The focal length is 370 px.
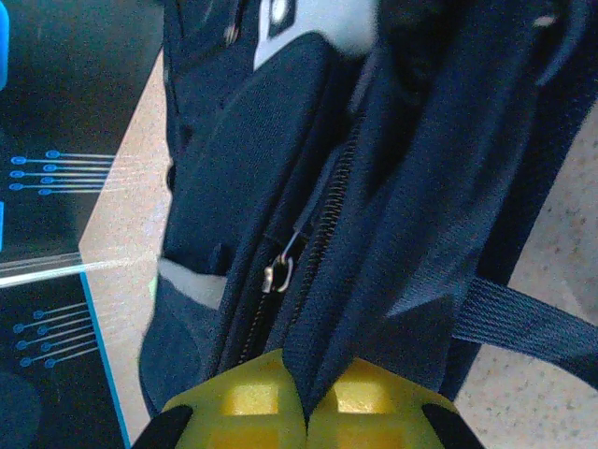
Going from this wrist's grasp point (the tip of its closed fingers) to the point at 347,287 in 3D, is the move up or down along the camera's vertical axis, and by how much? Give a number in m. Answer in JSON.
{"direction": "up", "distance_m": 0.022}

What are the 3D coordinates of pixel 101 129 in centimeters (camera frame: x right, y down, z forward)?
(-28.2, -14.0, 51.4)

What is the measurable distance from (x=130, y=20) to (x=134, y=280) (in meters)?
0.381

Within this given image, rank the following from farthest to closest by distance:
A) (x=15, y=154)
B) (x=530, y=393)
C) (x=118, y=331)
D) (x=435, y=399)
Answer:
(x=118, y=331) > (x=15, y=154) > (x=530, y=393) > (x=435, y=399)

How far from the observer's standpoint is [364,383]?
7.1 cm

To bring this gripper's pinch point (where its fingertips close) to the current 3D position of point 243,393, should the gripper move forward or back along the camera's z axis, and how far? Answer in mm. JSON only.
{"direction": "back", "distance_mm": 22}

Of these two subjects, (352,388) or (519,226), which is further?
(519,226)

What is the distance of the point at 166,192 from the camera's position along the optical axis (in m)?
0.461

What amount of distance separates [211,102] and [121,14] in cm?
20.3

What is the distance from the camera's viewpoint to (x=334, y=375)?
7.2 cm

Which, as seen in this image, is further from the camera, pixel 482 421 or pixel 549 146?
pixel 482 421

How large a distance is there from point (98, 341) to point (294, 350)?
3.053 ft

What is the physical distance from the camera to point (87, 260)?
796 mm

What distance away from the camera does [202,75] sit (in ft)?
0.907

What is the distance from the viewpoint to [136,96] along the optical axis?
1.577ft

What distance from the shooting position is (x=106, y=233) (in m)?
0.666

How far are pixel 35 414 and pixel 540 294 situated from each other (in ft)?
3.027

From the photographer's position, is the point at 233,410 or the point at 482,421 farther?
the point at 482,421

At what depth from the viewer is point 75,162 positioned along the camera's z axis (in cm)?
55.7

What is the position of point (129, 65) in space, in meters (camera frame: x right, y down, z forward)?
(-0.203, -0.194, 0.431)

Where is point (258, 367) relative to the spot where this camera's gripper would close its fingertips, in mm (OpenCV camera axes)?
(-10, -5, -16)

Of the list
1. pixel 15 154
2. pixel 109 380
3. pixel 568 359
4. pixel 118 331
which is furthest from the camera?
pixel 109 380

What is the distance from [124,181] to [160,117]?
163 mm

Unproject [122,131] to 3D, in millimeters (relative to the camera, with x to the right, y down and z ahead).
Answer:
(-261, -142, 535)

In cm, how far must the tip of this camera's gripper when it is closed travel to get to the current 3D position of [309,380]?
2.3

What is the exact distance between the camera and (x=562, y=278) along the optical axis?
169 millimetres

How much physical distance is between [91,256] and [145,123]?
420mm
